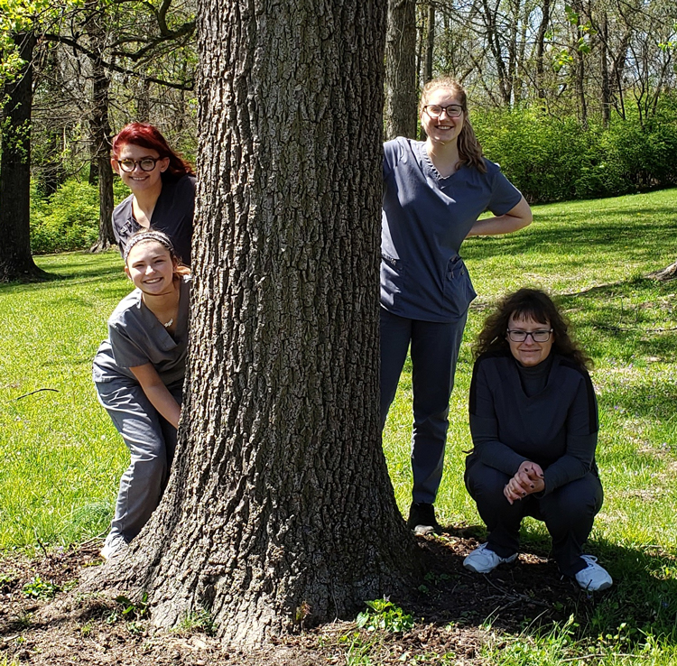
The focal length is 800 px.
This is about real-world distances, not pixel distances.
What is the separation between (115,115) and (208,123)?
19.3 meters

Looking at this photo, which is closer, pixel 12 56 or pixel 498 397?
pixel 498 397

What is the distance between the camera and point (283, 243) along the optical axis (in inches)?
106

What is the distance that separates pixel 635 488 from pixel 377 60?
2833 millimetres

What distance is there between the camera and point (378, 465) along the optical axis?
9.91 feet

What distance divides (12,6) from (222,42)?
9058 mm

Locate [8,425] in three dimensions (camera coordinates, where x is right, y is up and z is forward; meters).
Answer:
(-2.49, -0.70, 6.04)

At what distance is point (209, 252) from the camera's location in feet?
9.23

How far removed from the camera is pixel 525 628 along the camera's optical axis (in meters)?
2.83

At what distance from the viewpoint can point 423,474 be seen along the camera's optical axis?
379 cm

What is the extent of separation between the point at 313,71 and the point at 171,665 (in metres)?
2.01

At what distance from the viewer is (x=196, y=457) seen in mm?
2918

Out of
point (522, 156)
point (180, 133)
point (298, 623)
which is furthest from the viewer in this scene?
point (522, 156)

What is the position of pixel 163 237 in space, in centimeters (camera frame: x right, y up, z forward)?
(-72, 40, 333)

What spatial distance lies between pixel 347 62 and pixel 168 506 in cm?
174

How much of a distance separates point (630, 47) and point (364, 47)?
29.6 m

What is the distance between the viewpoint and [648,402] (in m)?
5.88

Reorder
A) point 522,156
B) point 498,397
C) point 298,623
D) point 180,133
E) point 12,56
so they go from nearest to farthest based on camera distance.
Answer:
point 298,623 → point 498,397 → point 12,56 → point 180,133 → point 522,156

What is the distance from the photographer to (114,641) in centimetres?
282

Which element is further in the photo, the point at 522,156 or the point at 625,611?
the point at 522,156

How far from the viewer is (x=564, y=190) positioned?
25938 mm

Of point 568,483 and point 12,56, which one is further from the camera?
point 12,56

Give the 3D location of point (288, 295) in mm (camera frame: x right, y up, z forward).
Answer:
(-170, 127, 2719)
